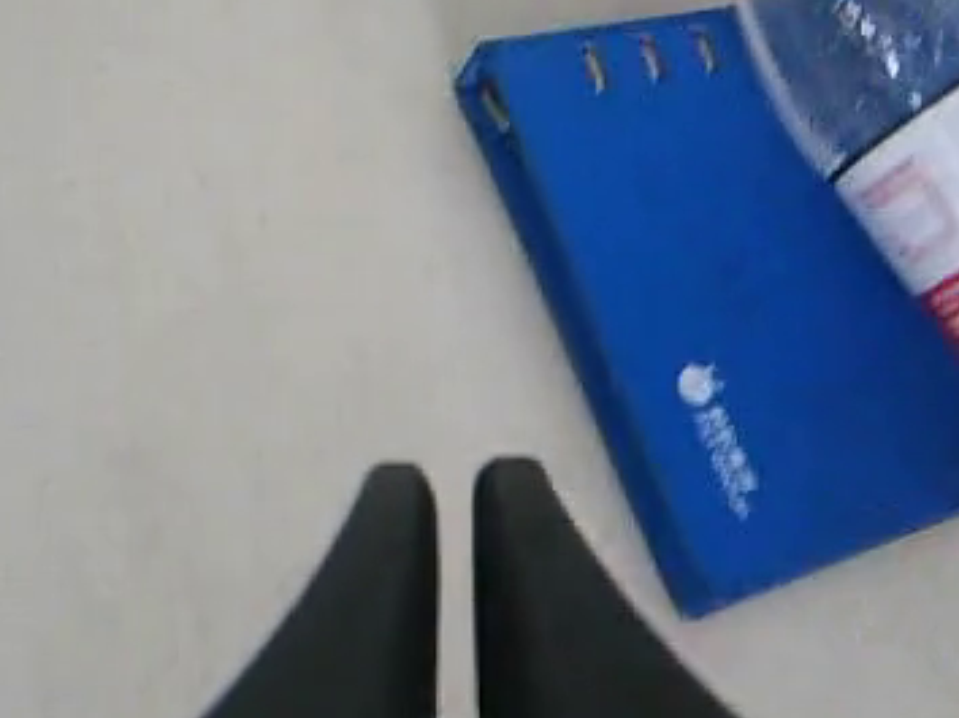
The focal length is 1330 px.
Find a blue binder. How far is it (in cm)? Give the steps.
Pixel: (795, 421)
Edges: (634, 23), (861, 547)
Size in pixels = √((861 - 634)² + (547 - 23)²) = 571 px
Real size ≈ 15.4 cm
Depth = focal length × real size / size in pixels = 1330 × 15.4 / 571 = 35.9 cm
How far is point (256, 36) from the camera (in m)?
0.369
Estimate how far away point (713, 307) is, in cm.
33.9
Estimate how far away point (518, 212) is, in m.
0.355
